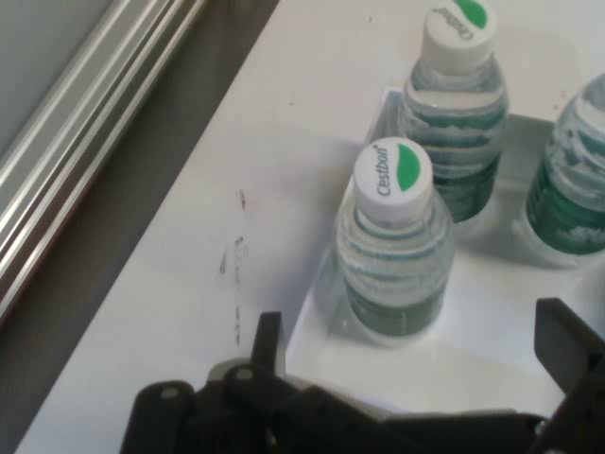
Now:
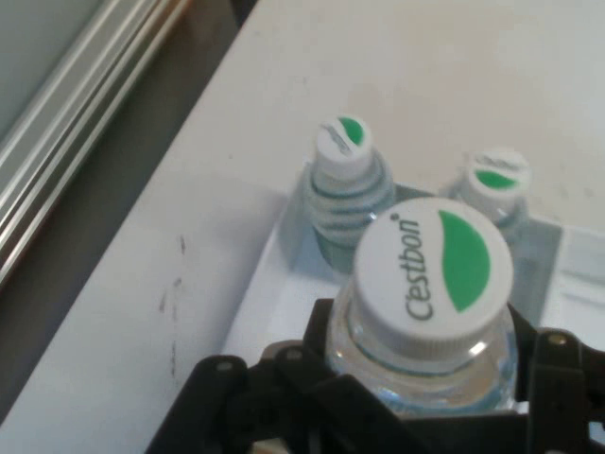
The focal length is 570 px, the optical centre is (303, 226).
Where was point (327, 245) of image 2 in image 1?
hidden
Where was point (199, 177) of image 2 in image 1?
[258, 128]
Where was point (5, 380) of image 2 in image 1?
[49, 358]
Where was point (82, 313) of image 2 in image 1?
[135, 277]
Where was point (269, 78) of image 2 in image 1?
[332, 20]
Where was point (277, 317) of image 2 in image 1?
hidden
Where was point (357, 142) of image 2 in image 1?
[480, 25]
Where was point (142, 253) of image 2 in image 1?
[198, 211]
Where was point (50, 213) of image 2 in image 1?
[95, 180]
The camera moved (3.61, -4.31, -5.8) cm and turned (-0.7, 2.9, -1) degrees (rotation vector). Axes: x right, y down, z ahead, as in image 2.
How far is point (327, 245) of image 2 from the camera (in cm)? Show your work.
Match in image 1: hidden, so can't triangulate
Depth by eye ≈ 39.7 cm
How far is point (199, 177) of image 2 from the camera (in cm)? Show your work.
Match in image 1: (258, 128)
Lens distortion: small
With the camera's turn undone = (258, 128) rotated by (0.7, -2.9, 1) degrees = (230, 119)
Shift in y = 119 - 177 = -58 px
Pixels from centre = 119 - 226 = -107 px
Depth = (focal length · move down - pixels from centre · move ahead) / shift = (570 · (-4.31) - (-107) · (-5.8)) / (-58) = (-2456.7 - 620.6) / (-58) = -3077.3 / (-58) = 53.1 cm
